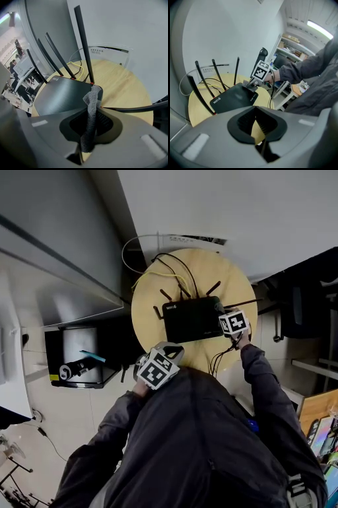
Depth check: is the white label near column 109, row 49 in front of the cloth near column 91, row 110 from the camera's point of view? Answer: No.
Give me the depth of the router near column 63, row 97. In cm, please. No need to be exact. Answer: 15
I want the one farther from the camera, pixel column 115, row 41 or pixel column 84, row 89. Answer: pixel column 115, row 41
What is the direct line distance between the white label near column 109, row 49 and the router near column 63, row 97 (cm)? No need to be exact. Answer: 34
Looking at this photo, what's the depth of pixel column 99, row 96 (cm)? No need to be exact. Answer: 13
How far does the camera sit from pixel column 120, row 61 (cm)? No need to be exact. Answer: 23
